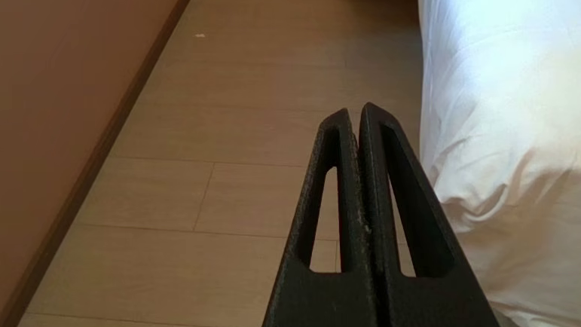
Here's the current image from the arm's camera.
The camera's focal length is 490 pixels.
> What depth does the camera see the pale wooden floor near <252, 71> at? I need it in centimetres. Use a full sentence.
The pale wooden floor near <252, 71> has a depth from the camera of 141.3 cm.
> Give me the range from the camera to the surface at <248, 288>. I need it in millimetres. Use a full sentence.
In this image, the depth of the surface at <248, 288> is roughly 941 mm.
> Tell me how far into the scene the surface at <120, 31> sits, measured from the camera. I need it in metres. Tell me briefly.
The depth of the surface at <120, 31> is 1.232 m.
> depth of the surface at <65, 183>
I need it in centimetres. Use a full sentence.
In this image, the depth of the surface at <65, 183> is roughly 103.8 cm.
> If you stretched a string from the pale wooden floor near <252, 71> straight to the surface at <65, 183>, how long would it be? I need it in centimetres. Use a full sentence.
The distance separating the pale wooden floor near <252, 71> and the surface at <65, 183> is roughly 60.2 cm.
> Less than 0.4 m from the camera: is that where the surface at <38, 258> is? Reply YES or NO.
NO
